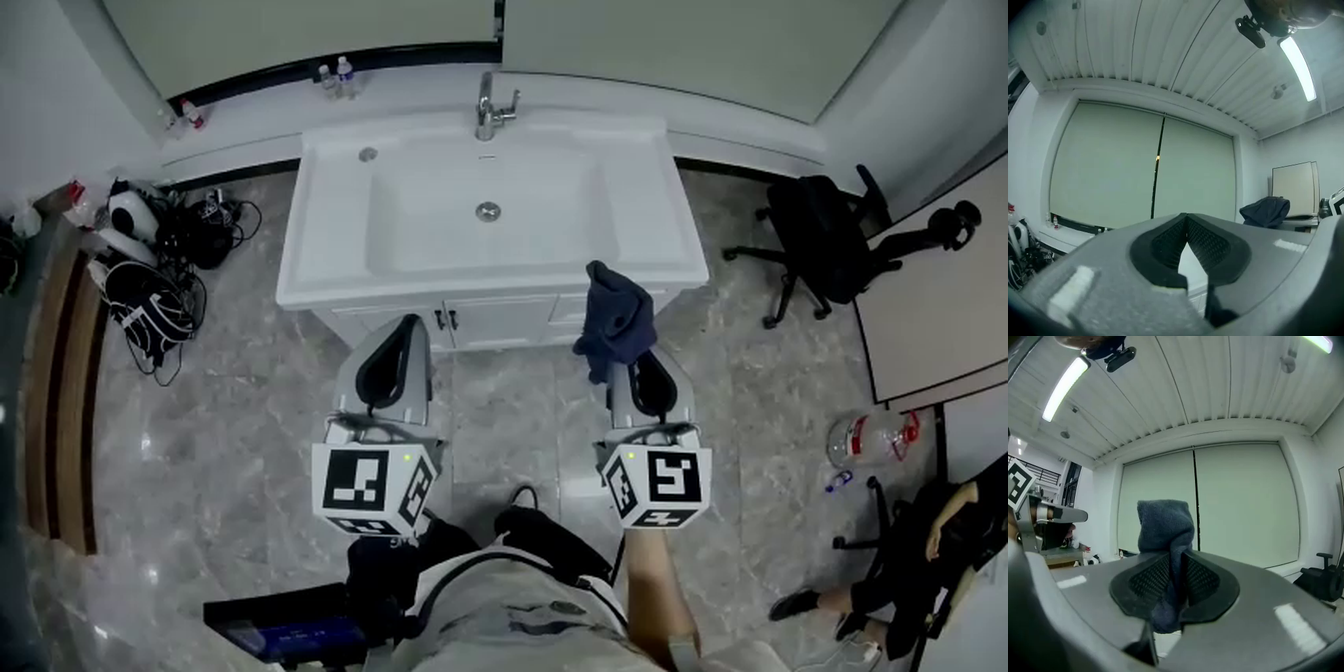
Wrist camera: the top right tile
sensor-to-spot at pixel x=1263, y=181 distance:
2.1 m
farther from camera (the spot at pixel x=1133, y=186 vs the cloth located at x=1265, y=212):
the spot at pixel x=1133, y=186
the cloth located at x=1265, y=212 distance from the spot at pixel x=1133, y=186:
1.4 m
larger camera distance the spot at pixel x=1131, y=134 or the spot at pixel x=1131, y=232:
the spot at pixel x=1131, y=134
